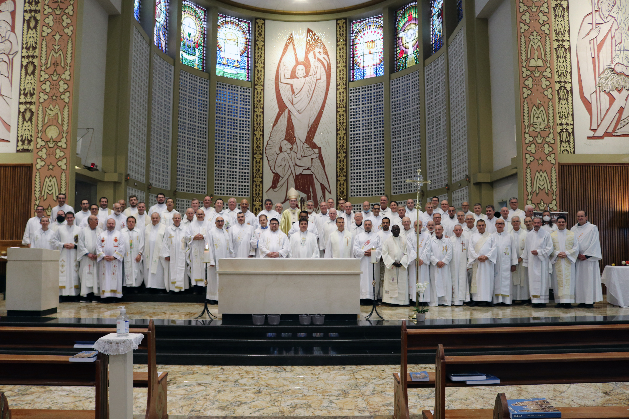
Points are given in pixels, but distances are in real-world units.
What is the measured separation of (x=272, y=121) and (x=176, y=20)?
414 cm

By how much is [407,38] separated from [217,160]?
711 cm

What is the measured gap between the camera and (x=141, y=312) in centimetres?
748

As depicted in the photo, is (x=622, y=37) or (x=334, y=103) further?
(x=334, y=103)

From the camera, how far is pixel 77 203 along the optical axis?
11555 millimetres

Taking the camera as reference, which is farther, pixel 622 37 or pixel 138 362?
pixel 622 37

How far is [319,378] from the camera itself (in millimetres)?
4957

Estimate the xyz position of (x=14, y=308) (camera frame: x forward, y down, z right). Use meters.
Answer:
(6.50, 1.34, -4.07)

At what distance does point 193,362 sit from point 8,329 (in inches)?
79.9

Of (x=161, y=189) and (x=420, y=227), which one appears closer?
(x=420, y=227)

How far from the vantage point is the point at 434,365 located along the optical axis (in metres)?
5.57

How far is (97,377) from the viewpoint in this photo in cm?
293

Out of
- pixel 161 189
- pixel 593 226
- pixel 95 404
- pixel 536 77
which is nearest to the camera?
pixel 95 404

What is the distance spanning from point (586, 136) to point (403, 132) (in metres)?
5.70

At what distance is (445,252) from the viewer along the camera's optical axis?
29.1 ft

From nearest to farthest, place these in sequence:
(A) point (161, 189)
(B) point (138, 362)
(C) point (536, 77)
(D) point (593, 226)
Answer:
(B) point (138, 362) → (D) point (593, 226) → (C) point (536, 77) → (A) point (161, 189)

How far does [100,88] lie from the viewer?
11.7 metres

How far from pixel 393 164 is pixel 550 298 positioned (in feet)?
22.7

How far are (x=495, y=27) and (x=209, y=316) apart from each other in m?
9.57

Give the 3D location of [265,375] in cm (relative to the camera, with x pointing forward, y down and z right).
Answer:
(509, 176, -52)

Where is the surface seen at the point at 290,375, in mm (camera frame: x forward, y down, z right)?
(5055, 1752, -251)

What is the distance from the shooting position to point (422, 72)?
14359 mm

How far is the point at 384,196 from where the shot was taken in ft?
36.8
